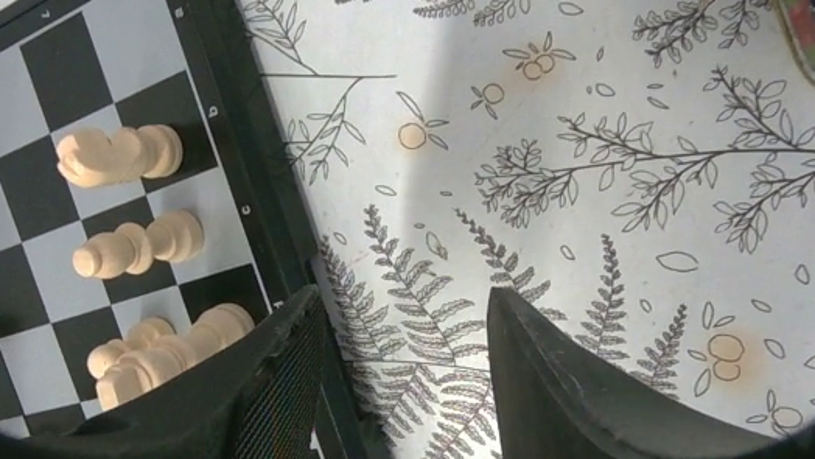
With respect to the gripper tips, the lateral displacement of the board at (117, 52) is 94 millimetres left.
The forward offset of the board from the gripper's fingertips along the approach axis is 97 millimetres.
